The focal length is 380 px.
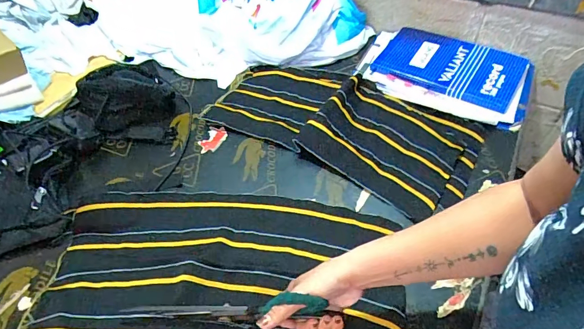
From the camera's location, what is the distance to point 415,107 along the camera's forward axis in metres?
0.754

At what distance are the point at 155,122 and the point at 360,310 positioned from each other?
0.546 metres

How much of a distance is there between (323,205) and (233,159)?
0.659ft

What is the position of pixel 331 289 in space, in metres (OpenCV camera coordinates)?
(0.045, 0.142, 0.427)

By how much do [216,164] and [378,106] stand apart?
1.100 feet

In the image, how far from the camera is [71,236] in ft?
1.995

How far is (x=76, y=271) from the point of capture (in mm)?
573

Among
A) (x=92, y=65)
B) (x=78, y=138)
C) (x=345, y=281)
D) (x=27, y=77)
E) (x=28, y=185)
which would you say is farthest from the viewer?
(x=92, y=65)

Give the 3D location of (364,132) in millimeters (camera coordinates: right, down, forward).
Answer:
(137, -60, 709)

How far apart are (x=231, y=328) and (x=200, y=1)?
0.741 meters

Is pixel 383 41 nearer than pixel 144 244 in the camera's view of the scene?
No

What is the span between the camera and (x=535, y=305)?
0.750ft

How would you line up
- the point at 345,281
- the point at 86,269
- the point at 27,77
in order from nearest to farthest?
the point at 345,281 → the point at 86,269 → the point at 27,77

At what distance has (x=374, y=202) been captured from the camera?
625mm

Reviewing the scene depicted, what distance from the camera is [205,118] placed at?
76.3cm

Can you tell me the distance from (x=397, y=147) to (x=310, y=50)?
1.042 ft

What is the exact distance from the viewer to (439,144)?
2.270ft

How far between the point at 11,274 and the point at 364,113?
2.128ft

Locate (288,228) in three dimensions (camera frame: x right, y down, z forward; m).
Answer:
(-0.005, 0.102, 0.599)

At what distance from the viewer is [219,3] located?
0.862 m

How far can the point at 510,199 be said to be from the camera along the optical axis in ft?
1.266

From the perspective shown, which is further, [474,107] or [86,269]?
[474,107]

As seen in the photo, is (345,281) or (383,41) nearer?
(345,281)
